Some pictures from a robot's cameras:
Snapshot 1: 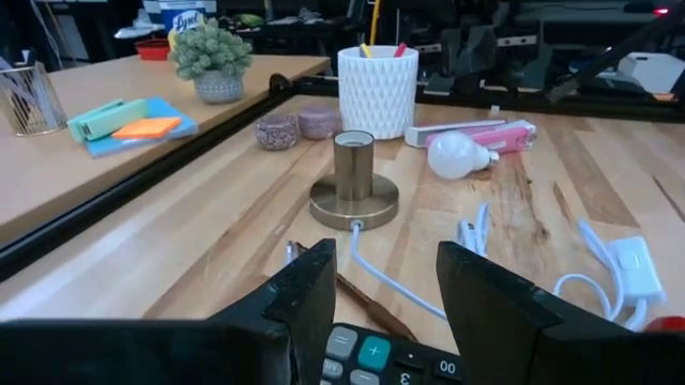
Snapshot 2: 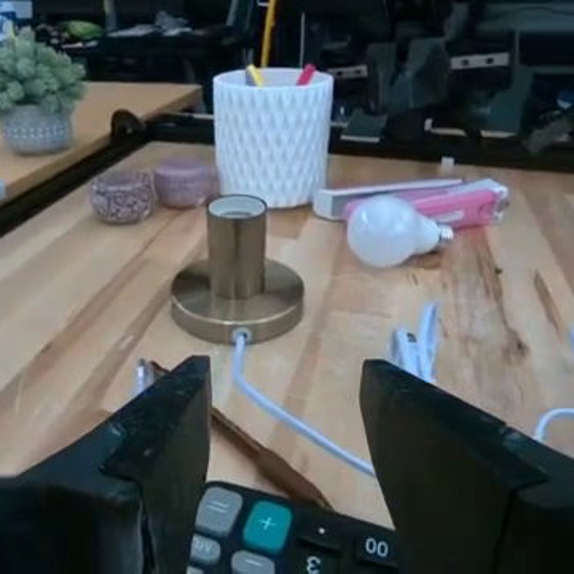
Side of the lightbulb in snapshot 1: right.
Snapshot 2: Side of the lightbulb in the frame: right.
